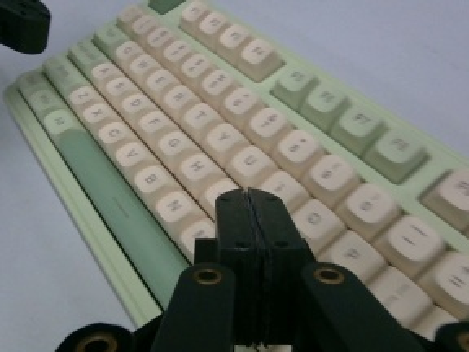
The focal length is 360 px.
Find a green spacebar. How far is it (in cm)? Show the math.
Position in the image: (158, 261)
Edge pixels: (106, 224), (140, 201)
Size in the image = √((140 - 106)² + (224 - 201)²) = 41 px
Actual size ≈ 1.7 cm
Depth = focal length × actual size / size in the image = 360 × 1.7 / 41 = 14.9 cm
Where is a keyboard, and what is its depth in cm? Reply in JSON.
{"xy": [178, 113], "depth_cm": 18.0}
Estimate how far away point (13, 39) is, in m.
0.182
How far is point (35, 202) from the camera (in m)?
0.199
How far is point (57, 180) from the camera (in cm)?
17.8
